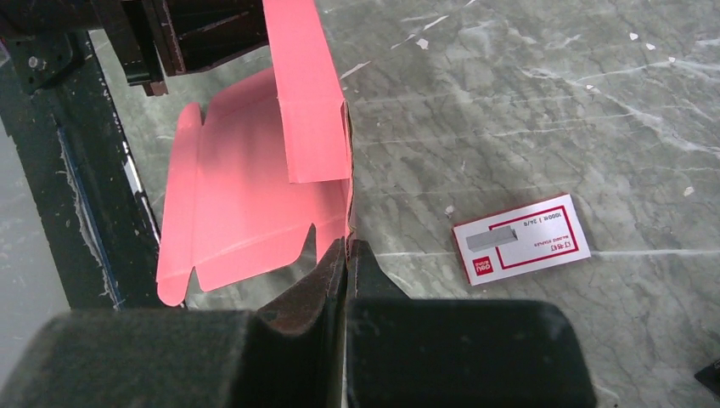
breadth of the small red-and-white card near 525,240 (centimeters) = 3.7
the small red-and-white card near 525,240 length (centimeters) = 6.8
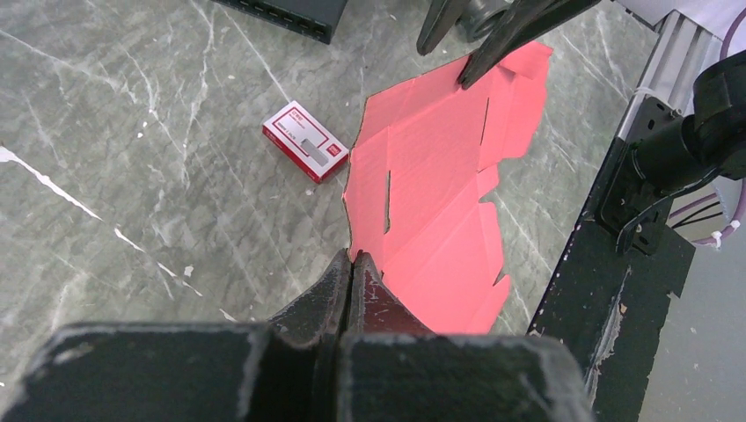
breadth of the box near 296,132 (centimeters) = 4.0
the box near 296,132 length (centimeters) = 7.0
